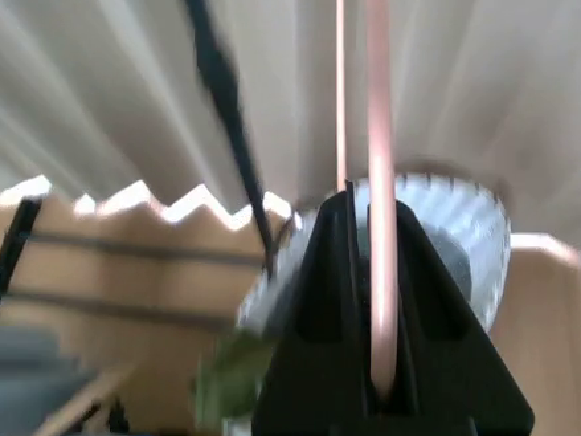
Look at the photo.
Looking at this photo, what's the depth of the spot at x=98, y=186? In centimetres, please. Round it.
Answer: 117 centimetres.
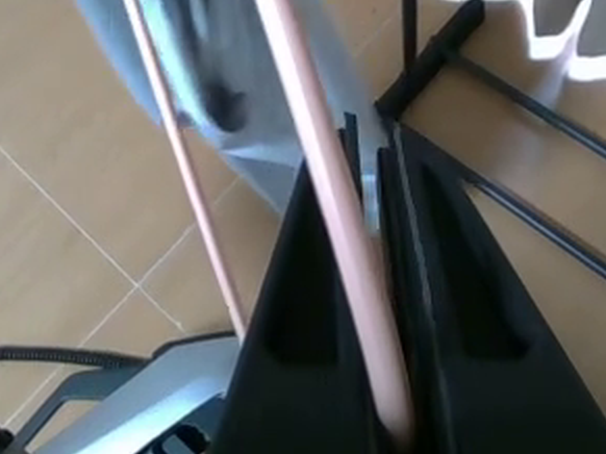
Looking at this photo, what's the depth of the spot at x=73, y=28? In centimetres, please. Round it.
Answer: 124 centimetres.
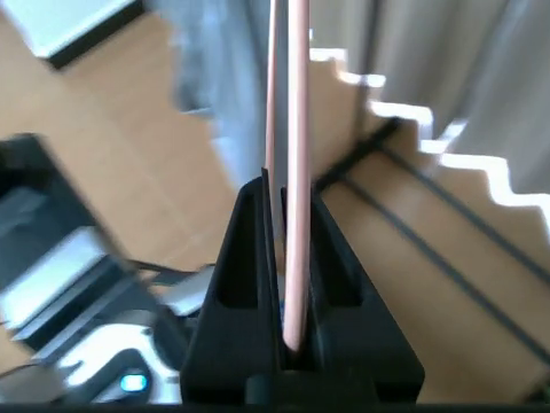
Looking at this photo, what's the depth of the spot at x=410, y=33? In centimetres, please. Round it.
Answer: 94 centimetres.
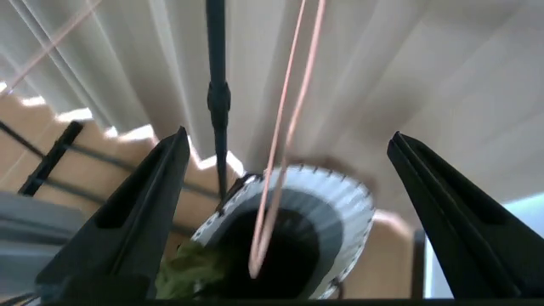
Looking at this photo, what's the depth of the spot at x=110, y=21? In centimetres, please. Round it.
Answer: 61 centimetres.
